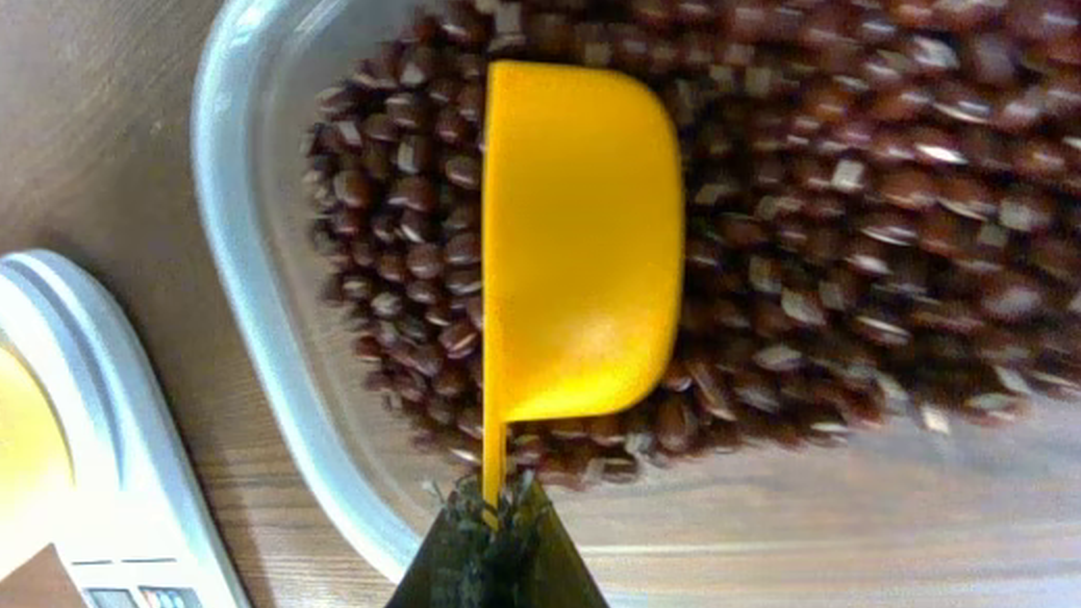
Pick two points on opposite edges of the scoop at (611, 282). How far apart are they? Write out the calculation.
Actual span ≈ 2.9 cm
Edge pixels: (484, 282), (680, 282)
Span in the image = 680 - 484 = 196 px
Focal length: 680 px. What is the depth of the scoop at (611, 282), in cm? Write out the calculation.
Depth = focal length × actual span / span in the image = 680 × 2.9 / 196 = 10.1 cm
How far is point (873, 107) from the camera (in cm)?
9.5
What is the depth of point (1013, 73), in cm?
8.4
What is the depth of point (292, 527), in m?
0.279
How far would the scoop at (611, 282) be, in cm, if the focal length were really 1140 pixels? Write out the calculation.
Depth = focal length × actual span / span in the image = 1140 × 2.9 / 196 = 16.9 cm
